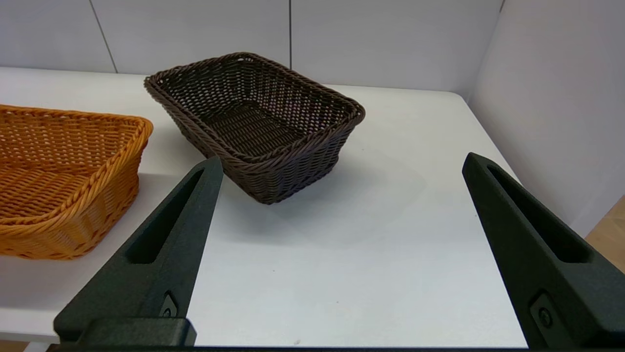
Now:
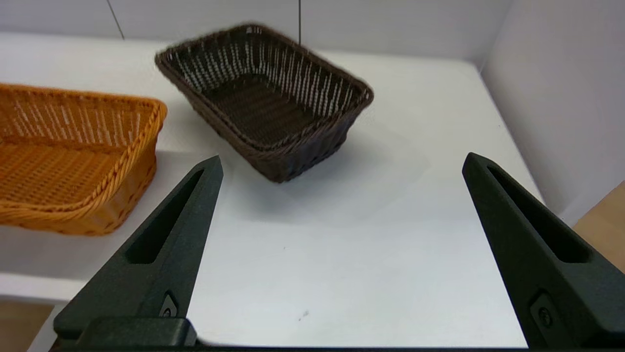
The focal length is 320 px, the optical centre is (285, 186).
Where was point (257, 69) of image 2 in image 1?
[247, 98]
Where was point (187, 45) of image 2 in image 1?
[178, 70]
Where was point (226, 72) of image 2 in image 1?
[217, 100]
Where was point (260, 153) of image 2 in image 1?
[248, 165]
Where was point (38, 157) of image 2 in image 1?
[13, 179]
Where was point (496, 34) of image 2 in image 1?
[480, 65]
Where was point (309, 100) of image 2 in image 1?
[300, 123]
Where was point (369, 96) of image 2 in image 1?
[361, 112]
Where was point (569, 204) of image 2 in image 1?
[575, 221]
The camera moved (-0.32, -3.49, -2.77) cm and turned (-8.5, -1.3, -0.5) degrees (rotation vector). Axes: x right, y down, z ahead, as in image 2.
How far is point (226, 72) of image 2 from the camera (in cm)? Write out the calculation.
In image 1: (217, 100)
Lens distortion: small
Without the rotation = (217, 100) rotated by (8.5, 1.3, 0.5) degrees = (222, 47)
Disparity in y = 47 − 72 = -25 px
Pixels from centre = 47 − 186 = -139 px
Depth = (focal length × move down − pixels from centre × move ahead) ÷ disparity = (320 × (-3.49) − (-139) × (-2.77)) ÷ (-25) = (-1116.8 − 385.03) ÷ (-25) = -1501.83 ÷ (-25) = 60.1 cm
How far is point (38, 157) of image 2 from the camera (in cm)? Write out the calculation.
In image 1: (13, 179)
Lens distortion: too large to triangulate
Depth ≈ 47.0 cm
